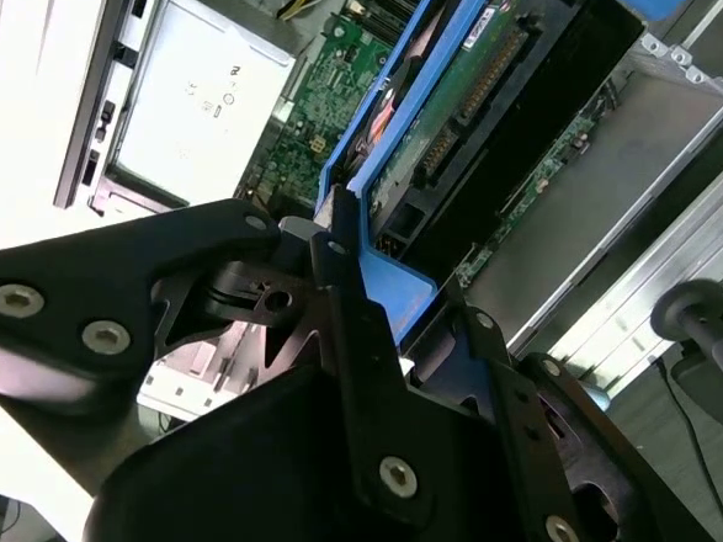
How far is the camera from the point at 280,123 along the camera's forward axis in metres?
0.440

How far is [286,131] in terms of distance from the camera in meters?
0.443

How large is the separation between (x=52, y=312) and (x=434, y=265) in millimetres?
96

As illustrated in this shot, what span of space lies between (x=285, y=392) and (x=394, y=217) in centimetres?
7.0

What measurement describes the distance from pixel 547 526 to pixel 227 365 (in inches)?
21.81

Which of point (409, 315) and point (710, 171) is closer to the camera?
point (409, 315)

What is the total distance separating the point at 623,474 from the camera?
9.4 centimetres

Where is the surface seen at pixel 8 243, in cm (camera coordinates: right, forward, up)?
(-38.4, 51.5, 3.0)

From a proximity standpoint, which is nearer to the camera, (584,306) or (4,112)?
(584,306)

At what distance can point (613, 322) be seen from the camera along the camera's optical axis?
571 mm

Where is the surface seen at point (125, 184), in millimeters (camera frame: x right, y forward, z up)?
(-155, 315, 57)

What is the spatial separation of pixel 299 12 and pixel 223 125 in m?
0.163

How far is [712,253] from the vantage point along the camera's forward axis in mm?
528

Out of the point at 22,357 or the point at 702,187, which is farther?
the point at 702,187

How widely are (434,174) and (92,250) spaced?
83 mm

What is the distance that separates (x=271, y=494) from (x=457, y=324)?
7.6 cm

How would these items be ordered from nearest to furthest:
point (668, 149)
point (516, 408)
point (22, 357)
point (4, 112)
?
point (22, 357) < point (516, 408) < point (668, 149) < point (4, 112)

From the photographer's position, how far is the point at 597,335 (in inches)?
22.87

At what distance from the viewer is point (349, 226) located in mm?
133

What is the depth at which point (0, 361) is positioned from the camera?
6.0 centimetres

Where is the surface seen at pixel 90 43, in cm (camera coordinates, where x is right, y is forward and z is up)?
(-15.5, 27.3, 13.0)

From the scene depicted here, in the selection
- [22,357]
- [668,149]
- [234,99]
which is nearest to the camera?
[22,357]

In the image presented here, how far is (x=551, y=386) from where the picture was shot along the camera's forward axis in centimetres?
11.4
